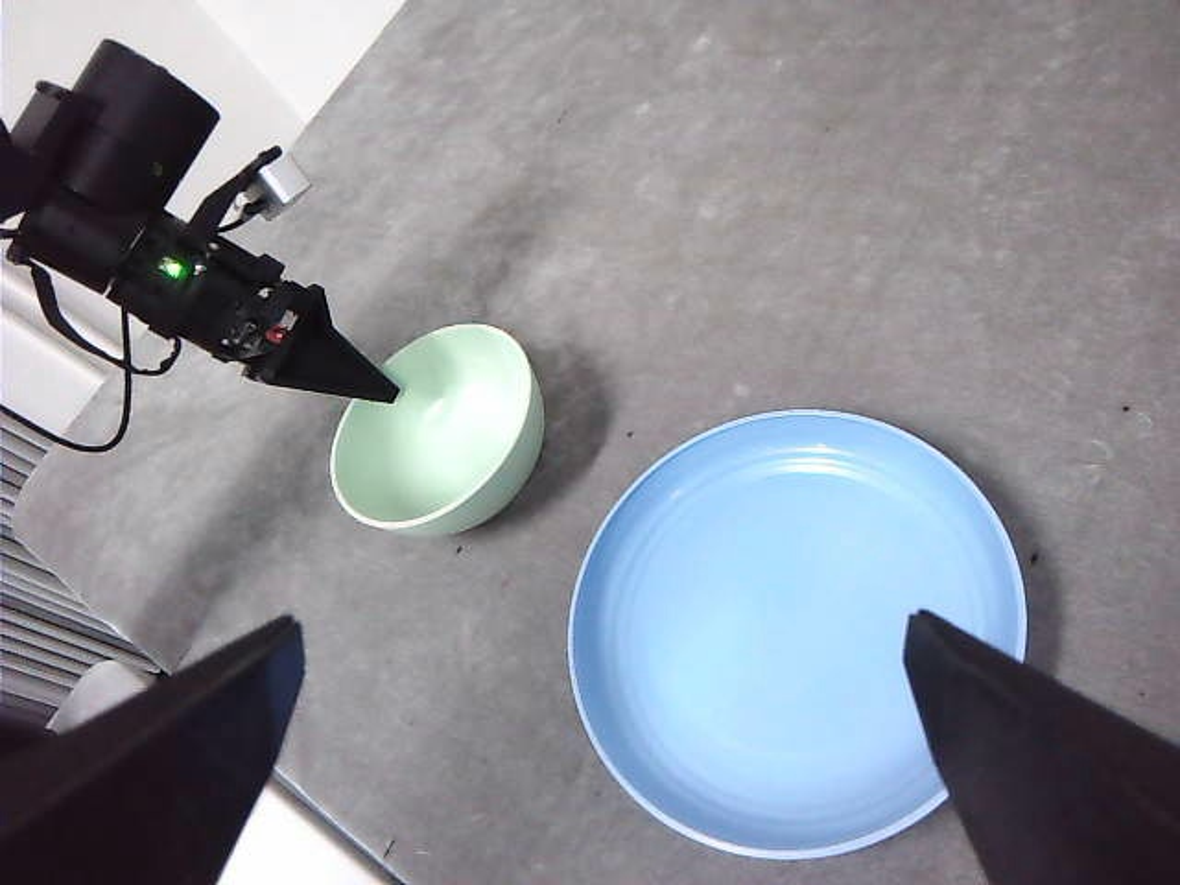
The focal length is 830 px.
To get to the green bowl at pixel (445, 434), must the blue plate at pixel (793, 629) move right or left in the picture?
left
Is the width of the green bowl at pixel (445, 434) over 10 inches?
no
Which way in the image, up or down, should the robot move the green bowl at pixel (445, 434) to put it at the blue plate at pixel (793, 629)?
down
